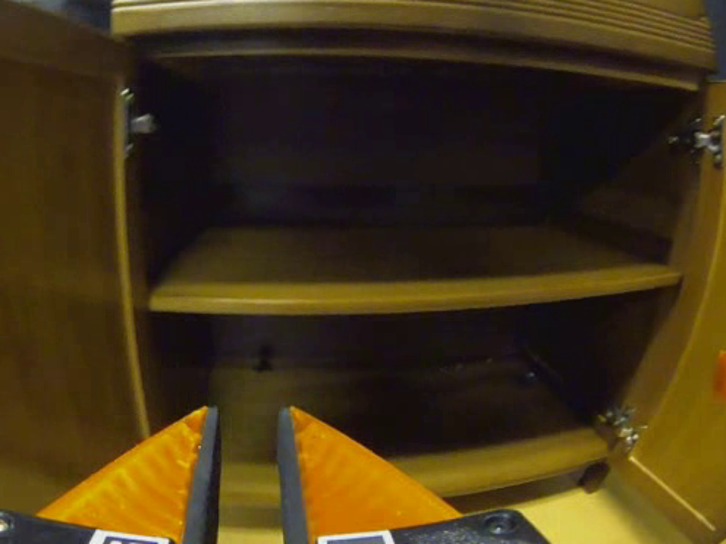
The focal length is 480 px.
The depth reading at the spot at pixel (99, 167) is 0.27 m.
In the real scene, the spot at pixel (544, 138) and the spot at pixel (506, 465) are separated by 0.52 m, point to point.
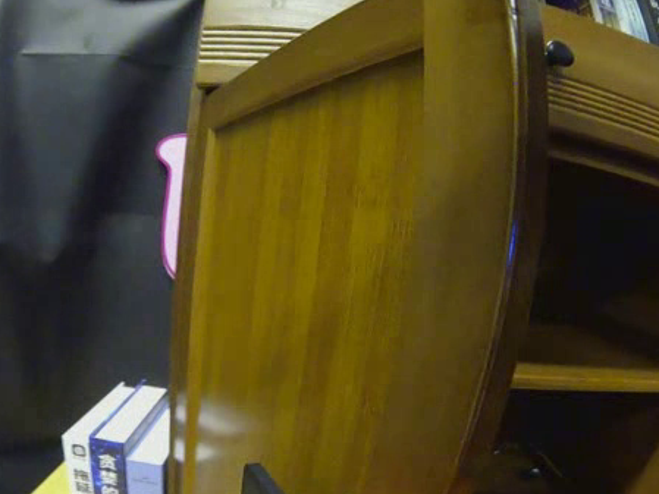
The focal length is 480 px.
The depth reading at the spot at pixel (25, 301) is 0.57 m.
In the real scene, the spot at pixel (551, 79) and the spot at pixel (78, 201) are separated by 0.62 m, point to point.
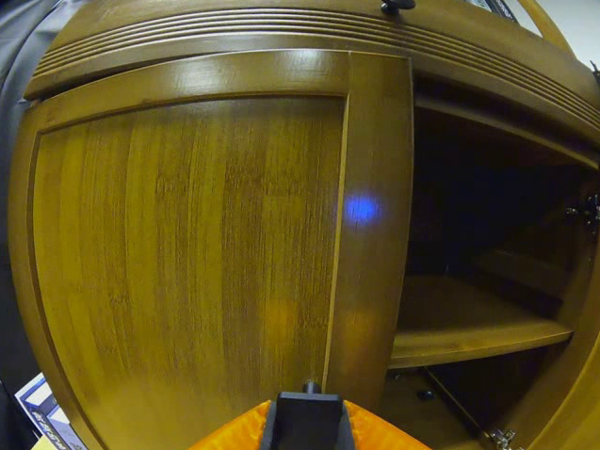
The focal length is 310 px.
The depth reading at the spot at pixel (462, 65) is 0.17 m.
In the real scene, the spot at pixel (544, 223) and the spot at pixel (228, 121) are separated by 0.38 m, point to point.
